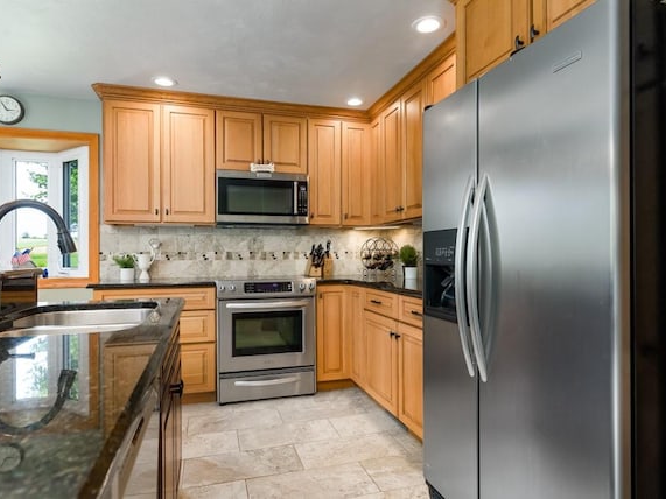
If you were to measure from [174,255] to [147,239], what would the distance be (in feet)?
0.88

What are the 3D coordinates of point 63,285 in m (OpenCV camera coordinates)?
(-2.28, 0.30, 3.41)

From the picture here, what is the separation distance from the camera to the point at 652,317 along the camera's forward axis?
1.02 m

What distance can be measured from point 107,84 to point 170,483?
294 cm

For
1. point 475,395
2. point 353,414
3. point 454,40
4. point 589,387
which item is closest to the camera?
point 589,387

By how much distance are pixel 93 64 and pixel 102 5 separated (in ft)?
2.65

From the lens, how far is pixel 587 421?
1.07m

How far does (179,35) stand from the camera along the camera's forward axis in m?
2.41

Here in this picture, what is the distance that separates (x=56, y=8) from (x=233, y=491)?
8.67 feet

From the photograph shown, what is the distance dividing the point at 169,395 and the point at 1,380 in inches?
25.6

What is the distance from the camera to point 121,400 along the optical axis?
64 cm

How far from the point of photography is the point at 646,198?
102 centimetres

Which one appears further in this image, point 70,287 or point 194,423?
point 70,287

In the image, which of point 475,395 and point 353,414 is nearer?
point 475,395

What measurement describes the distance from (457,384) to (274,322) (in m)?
1.87

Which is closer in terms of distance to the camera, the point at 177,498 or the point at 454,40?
the point at 177,498

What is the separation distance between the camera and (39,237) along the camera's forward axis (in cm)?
355

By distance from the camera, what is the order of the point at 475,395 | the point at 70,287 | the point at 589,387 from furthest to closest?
the point at 70,287 > the point at 475,395 > the point at 589,387

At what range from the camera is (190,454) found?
2.31 metres

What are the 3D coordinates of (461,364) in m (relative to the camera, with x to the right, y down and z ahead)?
(0.51, 0.46, 1.63)

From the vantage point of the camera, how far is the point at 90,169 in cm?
344

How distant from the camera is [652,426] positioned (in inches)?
40.3

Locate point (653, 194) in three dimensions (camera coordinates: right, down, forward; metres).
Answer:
(0.80, -0.14, 1.03)
